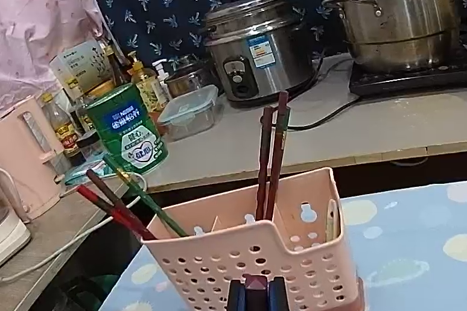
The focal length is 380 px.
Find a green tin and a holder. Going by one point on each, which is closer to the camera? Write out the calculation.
Green tin: pixel (130, 130), depth ≈ 75.1 cm
Holder: pixel (256, 256), depth ≈ 32.4 cm
Comparison: 32.4 < 75.1
Closer to the camera: holder
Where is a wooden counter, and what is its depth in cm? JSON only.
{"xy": [407, 138], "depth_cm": 56.1}
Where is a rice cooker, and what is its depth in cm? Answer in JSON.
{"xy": [256, 49], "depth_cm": 81.4}
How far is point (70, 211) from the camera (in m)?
0.697
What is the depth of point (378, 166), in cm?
59.2
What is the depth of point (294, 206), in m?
0.363
